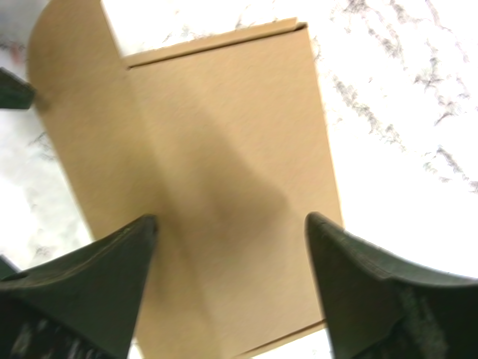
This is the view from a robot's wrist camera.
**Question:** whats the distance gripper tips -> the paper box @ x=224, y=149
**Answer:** Approximately 0.036 metres.

